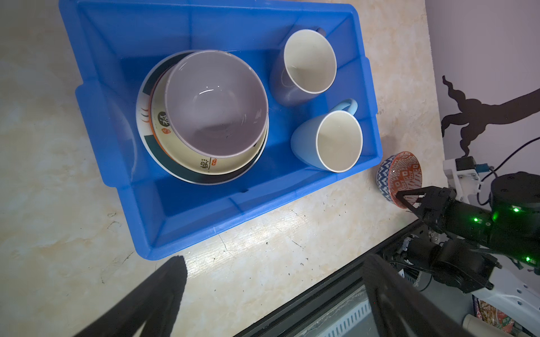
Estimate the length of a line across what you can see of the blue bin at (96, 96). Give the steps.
Actual size: about 37.6 cm
Edges: (88, 133), (372, 79)
Size in the image = sqrt((372 - 88)^2 + (133 - 79)^2) = 289 px
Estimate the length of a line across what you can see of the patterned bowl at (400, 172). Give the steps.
Actual size: about 11.3 cm
Edges: (385, 197), (414, 156)
Size in the image = sqrt((414 - 385)^2 + (197 - 156)^2) = 50 px
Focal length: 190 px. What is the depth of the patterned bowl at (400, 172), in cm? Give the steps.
Depth = focal length * actual size / size in the image = 190 * 11.3 / 50 = 42.9 cm
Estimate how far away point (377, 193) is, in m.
0.462
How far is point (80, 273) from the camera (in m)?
0.238
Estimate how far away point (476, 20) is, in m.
0.516
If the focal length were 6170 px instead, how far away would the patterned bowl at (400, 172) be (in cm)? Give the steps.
Depth = focal length * actual size / size in the image = 6170 * 11.3 / 50 = 1394.4 cm
